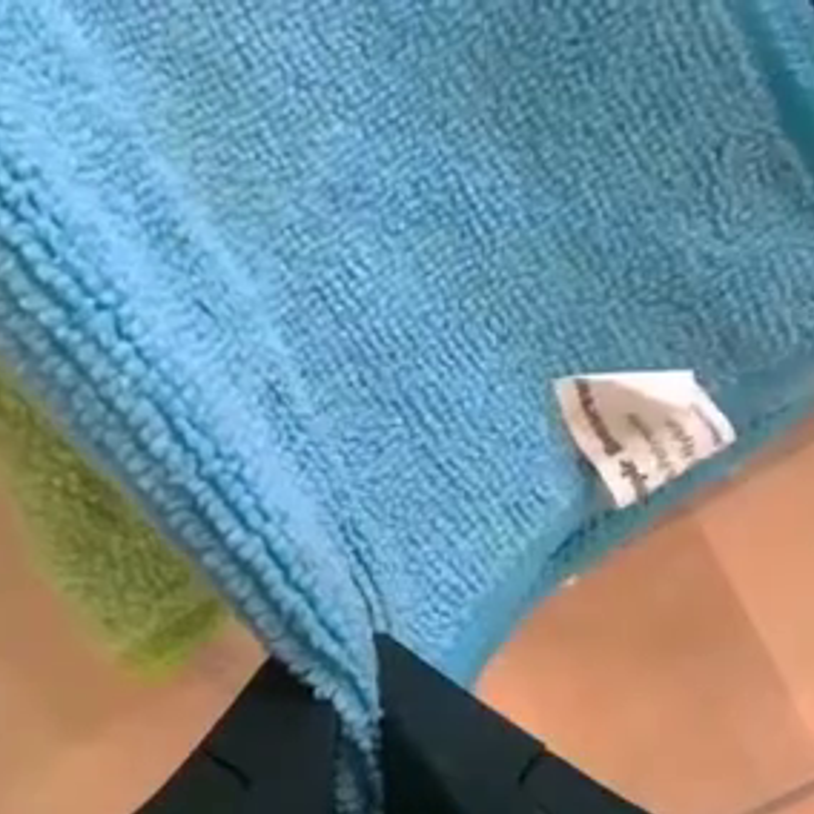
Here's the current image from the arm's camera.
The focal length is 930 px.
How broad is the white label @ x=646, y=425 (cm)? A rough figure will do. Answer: Close to 2 cm.
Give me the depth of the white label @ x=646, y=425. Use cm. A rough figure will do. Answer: 16 cm or so.
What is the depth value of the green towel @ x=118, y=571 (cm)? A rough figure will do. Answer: Approximately 17 cm.
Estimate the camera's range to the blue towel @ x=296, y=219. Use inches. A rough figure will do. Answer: It's roughly 6 in from the lens.
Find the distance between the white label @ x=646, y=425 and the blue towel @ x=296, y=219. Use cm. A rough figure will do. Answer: Roughly 7 cm in a straight line.
